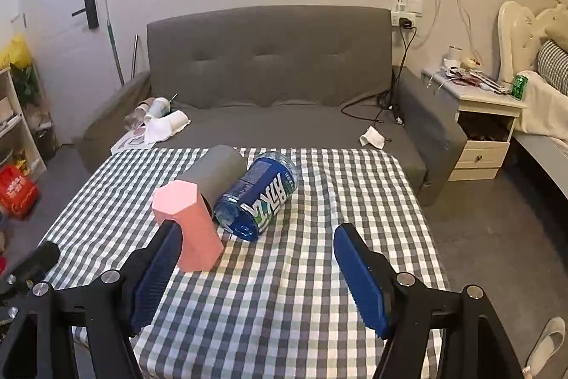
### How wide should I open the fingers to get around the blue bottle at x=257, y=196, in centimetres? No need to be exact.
Somewhere near 6 centimetres.

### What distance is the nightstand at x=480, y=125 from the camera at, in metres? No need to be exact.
Close to 0.97 metres.

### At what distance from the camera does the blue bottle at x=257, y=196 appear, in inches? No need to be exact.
That's 12 inches.

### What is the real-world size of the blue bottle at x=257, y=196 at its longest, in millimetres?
Around 124 millimetres, longest side.

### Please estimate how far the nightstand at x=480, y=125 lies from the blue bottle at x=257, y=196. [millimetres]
That's roughly 1322 millimetres.

